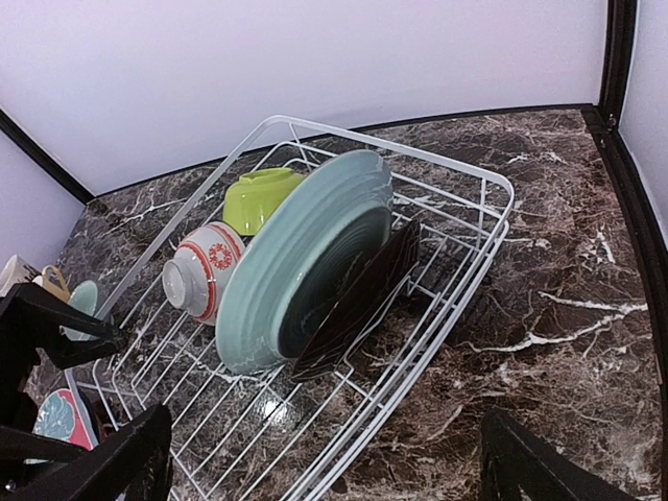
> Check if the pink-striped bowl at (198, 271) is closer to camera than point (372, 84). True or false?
true
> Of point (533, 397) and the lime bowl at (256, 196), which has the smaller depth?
Should be point (533, 397).
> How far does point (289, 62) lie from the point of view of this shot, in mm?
Close to 469 millimeters.
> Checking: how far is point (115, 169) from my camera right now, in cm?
Close to 75.4 centimeters.
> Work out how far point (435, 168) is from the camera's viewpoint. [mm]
Close to 426 millimeters.
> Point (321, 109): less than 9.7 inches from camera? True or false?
false
